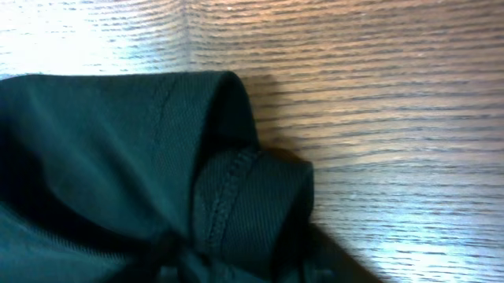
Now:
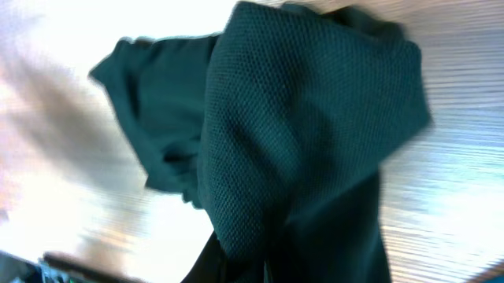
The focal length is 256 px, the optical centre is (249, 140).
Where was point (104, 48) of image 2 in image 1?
out of view
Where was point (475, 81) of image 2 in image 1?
[324, 113]
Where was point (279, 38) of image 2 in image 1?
moved
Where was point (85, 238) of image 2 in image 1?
out of view
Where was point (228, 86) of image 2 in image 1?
moved
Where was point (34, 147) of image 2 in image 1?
out of view
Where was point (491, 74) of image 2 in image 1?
[346, 98]
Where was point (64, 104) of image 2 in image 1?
out of view
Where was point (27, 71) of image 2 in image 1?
out of view
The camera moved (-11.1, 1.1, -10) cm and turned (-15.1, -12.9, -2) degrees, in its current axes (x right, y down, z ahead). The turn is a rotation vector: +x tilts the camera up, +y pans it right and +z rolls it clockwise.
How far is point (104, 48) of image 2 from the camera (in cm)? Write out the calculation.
Same point in image 1: out of view, so can't triangulate
Estimated depth ≈ 27.7 cm
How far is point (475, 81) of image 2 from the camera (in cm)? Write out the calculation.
Same point in image 1: (324, 113)
Lens distortion: small
With the camera's turn undone = (324, 113) rotated by (15.1, 12.9, 2) degrees = (403, 38)
Parallax in x = 403 − 475 = -72 px
Pixels from centre = 403 − 249 = 154 px
Depth = (focal length × move right − pixels from centre × move ahead) ÷ parallax = (256 × (-11.1) − 154 × (-10)) ÷ (-72) = (-2841.6 − (-1540)) ÷ (-72) = -1301.6 ÷ (-72) = 18.1 cm
